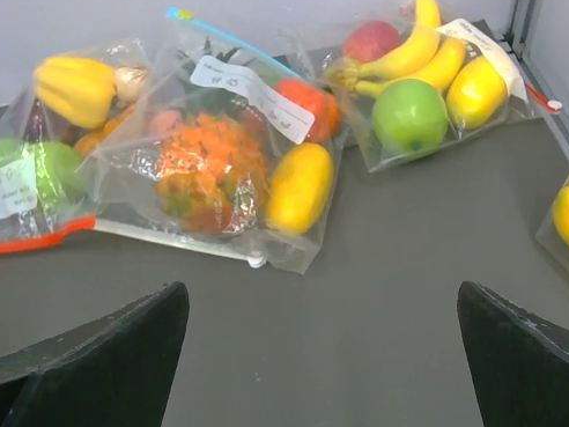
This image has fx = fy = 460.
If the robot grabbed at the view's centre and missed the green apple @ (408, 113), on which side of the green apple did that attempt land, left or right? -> left
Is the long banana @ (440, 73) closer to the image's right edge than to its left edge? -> yes
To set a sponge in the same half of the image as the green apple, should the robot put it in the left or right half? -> right
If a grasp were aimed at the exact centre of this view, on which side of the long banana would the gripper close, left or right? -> left
